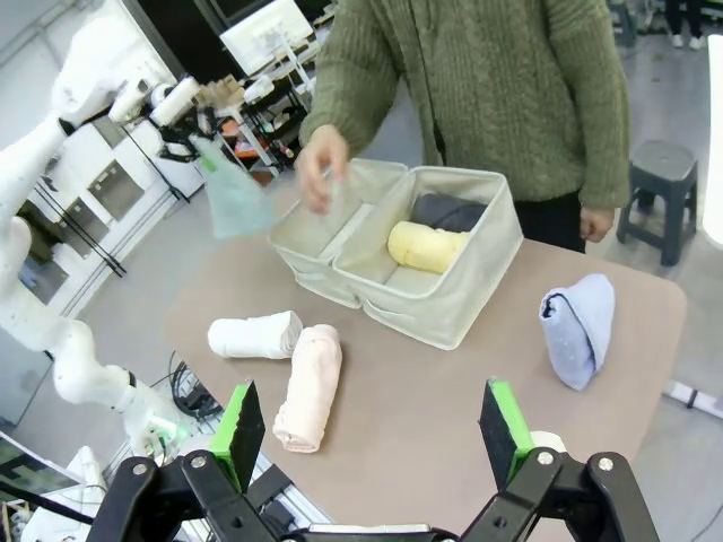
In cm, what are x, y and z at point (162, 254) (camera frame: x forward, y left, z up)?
(347.5, 185.0, 24.5)

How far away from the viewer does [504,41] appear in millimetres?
552

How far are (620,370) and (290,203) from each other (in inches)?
38.51

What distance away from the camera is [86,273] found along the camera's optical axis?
3613mm

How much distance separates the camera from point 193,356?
94.2 centimetres

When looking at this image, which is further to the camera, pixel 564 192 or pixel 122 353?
pixel 122 353

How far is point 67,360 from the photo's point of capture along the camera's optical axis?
2.431 feet

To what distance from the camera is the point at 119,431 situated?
2.238 m

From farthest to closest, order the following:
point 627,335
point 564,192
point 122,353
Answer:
point 122,353 > point 564,192 > point 627,335

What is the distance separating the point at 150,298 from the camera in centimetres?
304.2

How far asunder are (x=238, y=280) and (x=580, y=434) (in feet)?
2.887

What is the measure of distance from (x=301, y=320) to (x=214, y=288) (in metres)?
0.366

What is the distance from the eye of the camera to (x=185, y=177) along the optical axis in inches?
155.35

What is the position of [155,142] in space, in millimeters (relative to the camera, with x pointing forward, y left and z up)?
(3773, 2183, 1456)

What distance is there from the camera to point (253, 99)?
2919 mm

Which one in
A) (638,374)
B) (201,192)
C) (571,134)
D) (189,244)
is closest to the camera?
(638,374)

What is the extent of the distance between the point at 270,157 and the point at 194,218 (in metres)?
0.964

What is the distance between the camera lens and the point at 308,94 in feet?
10.539

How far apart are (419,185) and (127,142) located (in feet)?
12.923

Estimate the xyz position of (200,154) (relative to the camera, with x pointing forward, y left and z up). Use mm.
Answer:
(638, 276, 216)

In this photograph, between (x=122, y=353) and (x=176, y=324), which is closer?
(x=176, y=324)

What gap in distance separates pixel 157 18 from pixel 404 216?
13.724 feet

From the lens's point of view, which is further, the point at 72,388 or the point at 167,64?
the point at 167,64
